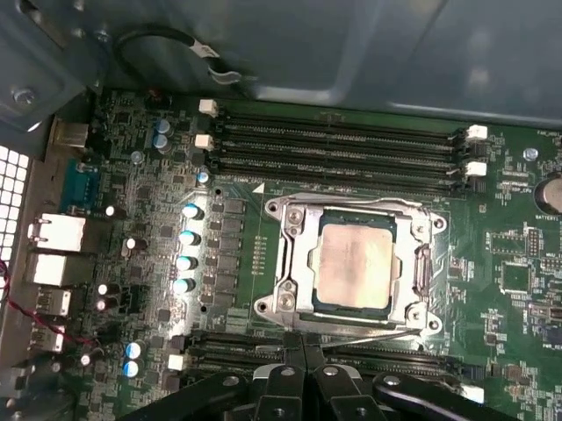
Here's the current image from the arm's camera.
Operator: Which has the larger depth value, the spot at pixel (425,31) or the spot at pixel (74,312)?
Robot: spot at pixel (74,312)
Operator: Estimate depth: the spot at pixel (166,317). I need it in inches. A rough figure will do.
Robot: 7
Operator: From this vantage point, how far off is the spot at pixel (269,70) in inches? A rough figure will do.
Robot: 7
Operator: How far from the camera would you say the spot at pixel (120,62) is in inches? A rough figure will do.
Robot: 7
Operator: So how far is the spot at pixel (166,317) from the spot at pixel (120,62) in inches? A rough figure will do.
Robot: 5
